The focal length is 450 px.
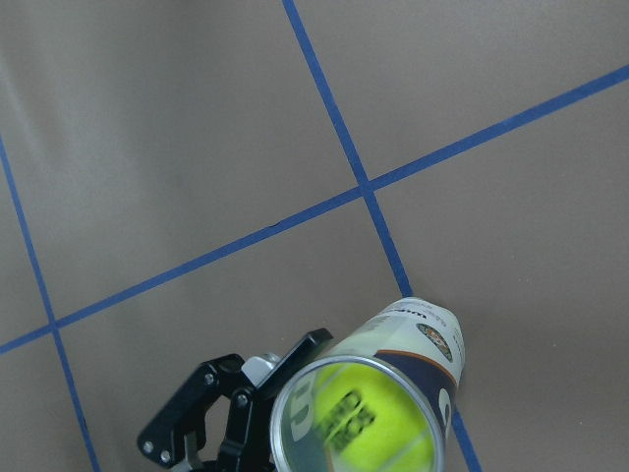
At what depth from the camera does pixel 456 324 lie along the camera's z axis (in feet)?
1.12

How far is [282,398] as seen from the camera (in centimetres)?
19.9

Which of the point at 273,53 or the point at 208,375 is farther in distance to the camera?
the point at 273,53

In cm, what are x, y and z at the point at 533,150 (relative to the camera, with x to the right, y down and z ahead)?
(17.2, -6.6, 35.7)

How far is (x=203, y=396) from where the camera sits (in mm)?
208

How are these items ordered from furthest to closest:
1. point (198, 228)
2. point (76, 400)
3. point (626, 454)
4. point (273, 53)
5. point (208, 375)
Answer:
point (76, 400)
point (198, 228)
point (273, 53)
point (626, 454)
point (208, 375)

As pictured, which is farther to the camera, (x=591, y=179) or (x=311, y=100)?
(x=311, y=100)

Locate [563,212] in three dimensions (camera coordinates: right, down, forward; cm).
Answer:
(19.3, -1.7, 35.0)

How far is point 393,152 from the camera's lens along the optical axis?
394 mm

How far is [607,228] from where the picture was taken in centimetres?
34.1

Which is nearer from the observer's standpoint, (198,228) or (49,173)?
(198,228)

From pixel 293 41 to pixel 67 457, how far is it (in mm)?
524

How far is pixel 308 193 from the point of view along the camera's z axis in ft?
1.38

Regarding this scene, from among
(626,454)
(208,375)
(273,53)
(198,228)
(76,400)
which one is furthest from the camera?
(76,400)

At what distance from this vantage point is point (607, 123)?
340mm

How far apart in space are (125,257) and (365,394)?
1.231ft

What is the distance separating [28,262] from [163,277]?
0.638 feet

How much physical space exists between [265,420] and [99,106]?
16.91 inches

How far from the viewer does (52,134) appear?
0.53 meters

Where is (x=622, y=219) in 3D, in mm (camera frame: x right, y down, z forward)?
(230, -11, 337)

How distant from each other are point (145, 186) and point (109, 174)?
0.05 meters

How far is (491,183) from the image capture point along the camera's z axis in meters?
0.37

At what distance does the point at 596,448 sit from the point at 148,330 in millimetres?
421
